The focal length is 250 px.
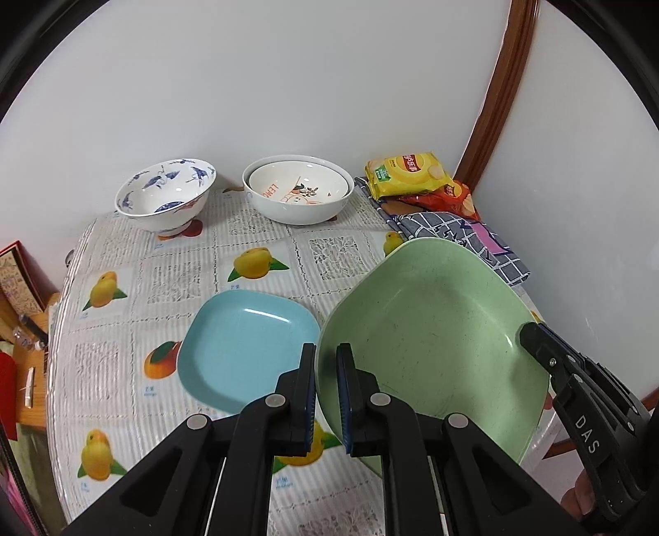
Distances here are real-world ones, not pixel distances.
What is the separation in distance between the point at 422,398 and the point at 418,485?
9.8cm

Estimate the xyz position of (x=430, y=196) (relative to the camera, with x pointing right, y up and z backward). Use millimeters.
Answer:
(232, 199, -503)

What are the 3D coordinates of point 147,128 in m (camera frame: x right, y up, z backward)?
(-0.323, 0.289, -0.306)

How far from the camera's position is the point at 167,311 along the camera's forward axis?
0.28m

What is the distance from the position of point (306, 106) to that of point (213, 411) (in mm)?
518

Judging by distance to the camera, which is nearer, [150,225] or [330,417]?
[330,417]

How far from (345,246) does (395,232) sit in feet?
0.37

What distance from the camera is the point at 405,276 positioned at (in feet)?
0.52

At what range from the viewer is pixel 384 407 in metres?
0.07

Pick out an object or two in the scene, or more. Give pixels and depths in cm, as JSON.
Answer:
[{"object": "fruit-print tablecloth", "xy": [136, 288], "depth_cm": 28.8}, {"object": "blue-patterned bowl", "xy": [167, 198], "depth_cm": 38.6}, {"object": "blue square plate", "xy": [247, 342], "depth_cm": 27.1}]

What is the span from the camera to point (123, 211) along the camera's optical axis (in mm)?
281

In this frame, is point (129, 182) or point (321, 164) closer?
point (129, 182)

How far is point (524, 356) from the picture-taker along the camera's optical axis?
0.14 metres

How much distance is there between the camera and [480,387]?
13.9 centimetres

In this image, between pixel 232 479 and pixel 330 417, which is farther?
pixel 330 417

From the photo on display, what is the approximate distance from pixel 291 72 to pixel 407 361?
0.49m

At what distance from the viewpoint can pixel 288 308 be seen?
0.933 ft

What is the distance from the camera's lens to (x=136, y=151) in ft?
1.07
